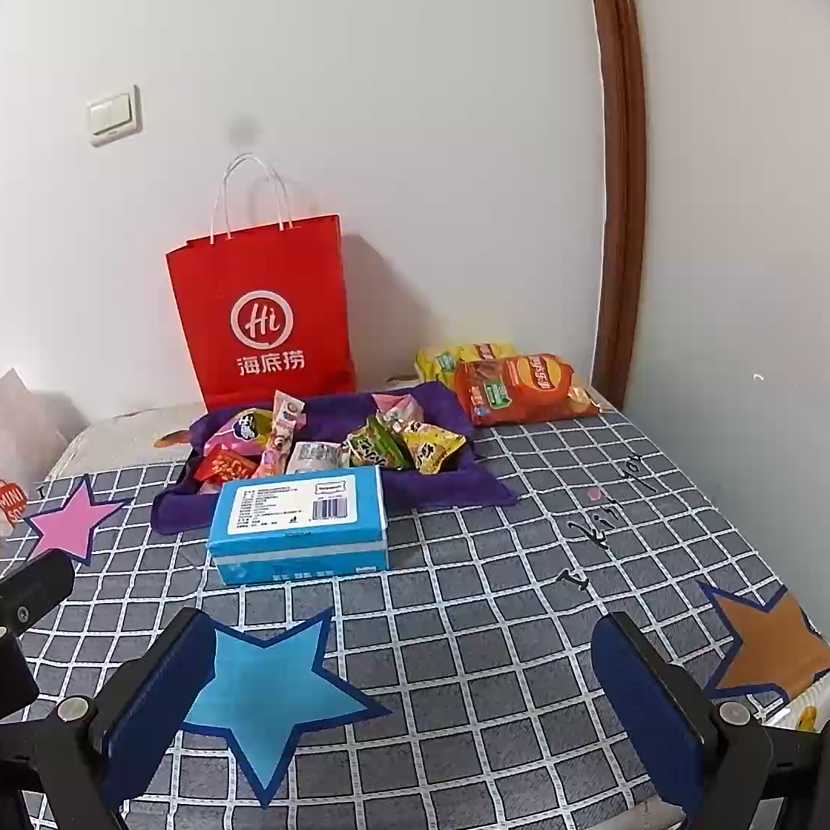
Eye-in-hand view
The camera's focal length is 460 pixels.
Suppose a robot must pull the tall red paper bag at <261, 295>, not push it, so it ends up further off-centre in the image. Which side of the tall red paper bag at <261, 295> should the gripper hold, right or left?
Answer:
left
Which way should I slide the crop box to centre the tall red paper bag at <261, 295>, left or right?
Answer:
left
